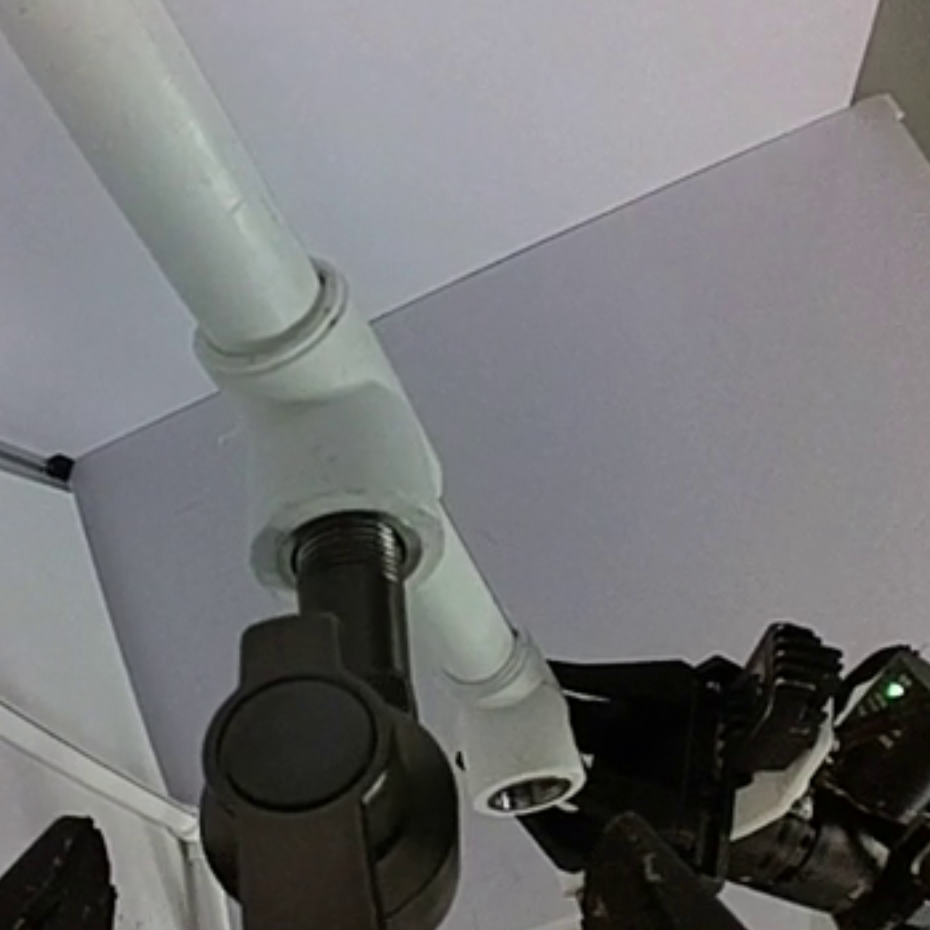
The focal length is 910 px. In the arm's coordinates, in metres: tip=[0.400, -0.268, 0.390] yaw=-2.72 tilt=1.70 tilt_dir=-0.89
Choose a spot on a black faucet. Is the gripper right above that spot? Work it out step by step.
Black faucet: pixel (329, 768)
Spot straight below the gripper: (361, 852)
Offset right in the image ≈ -0.018 m
Offset up in the image ≈ -0.011 m, after correcting for the viewing angle (in raw pixels, the point is above the landing spot)
Image right, in the arm's axes = (cos(yaw), sin(yaw)) = (cos(-2.72), sin(-2.72)) = (-0.912, -0.409)
Image up, in the arm's axes = (-sin(yaw), cos(yaw)) = (0.409, -0.912)
Move = offset right × image right + offset up × image up = -0.018 × (-0.912, -0.409) + (-0.011) × (0.409, -0.912) = (0.012, 0.017) m
Target = tip + move = (0.400, -0.268) + (0.012, 0.017) = (0.412, -0.251) m
Distance to move = √(0.012² + 0.017²) = 0.021 m
Lined up (within 0.02 m)? 0.021 ≥ 0.02, so no
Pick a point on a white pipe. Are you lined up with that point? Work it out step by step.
White pipe: pixel (155, 118)
Spot straight below the gripper: (361, 852)
Offset right in the image ≈ -0.093 m
Offset up in the image ≈ 0.059 m
Image right, in the arm's axes = (cos(yaw), sin(yaw)) = (cos(-2.72), sin(-2.72)) = (-0.912, -0.409)
Image up, in the arm's axes = (-sin(yaw), cos(yaw)) = (0.409, -0.912)
Move = offset right × image right + offset up × image up = -0.093 × (-0.912, -0.409) + 0.059 × (0.409, -0.912) = (0.109, -0.016) m
Target = tip + move = (0.400, -0.268) + (0.109, -0.016) = (0.509, -0.284) m
Distance to move = √(0.109² + (-0.016)²) = 0.110 m
Lined up (within 0.02 m)? 0.110 ≥ 0.02, so no
